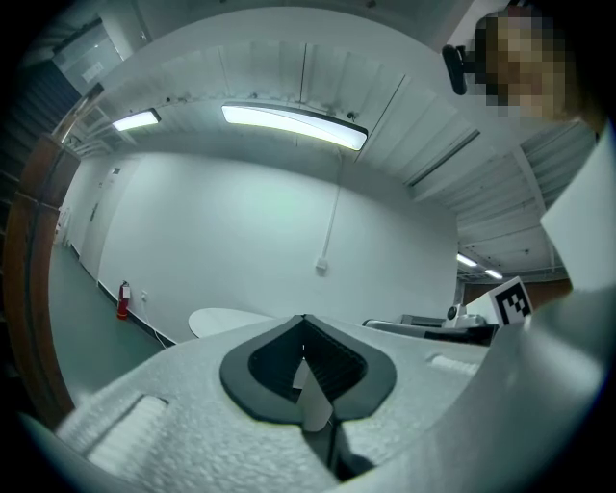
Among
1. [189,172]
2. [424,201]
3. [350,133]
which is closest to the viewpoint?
[350,133]

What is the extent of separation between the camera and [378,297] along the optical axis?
129.0 centimetres

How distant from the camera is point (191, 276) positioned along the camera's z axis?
1165 mm

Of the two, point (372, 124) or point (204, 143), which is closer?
point (372, 124)

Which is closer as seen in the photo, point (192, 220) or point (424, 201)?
point (192, 220)

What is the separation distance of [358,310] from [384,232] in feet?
2.728

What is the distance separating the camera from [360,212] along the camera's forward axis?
142.8 centimetres

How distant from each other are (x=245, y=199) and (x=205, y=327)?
3.774ft

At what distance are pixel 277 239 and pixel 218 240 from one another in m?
0.581

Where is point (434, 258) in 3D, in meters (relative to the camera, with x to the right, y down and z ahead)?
(1.534, 0.170, 1.424)

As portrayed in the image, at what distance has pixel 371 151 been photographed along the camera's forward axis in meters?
1.349

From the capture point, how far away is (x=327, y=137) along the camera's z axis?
3.160ft

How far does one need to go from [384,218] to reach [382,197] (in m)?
0.247

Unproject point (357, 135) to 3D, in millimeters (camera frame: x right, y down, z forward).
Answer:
(359, -789, 871)

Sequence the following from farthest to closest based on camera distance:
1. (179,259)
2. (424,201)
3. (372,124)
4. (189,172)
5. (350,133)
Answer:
(424,201) → (189,172) → (179,259) → (372,124) → (350,133)

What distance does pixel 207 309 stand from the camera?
0.880 m

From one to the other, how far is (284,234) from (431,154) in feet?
5.650

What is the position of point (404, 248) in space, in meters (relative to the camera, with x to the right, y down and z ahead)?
(1.054, 0.048, 1.406)

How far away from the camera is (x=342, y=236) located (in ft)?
4.473

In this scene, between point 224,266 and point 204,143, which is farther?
point 204,143

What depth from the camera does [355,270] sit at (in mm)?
1317

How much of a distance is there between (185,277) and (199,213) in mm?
667

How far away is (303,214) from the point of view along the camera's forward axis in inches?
53.86
